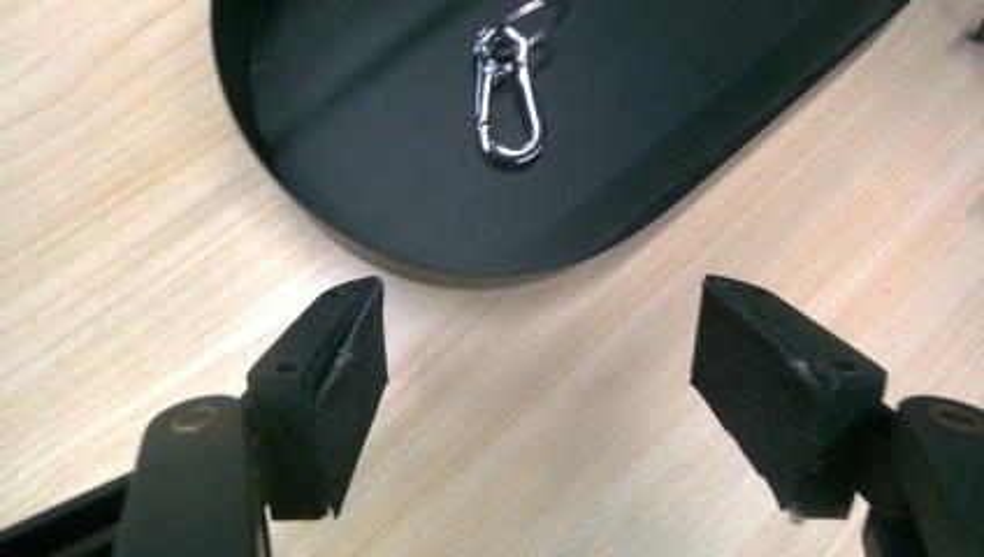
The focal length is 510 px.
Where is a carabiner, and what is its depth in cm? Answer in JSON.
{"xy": [504, 45], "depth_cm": 18.0}
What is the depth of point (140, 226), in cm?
15.5
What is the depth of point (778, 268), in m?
0.185
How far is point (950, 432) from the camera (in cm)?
6.1
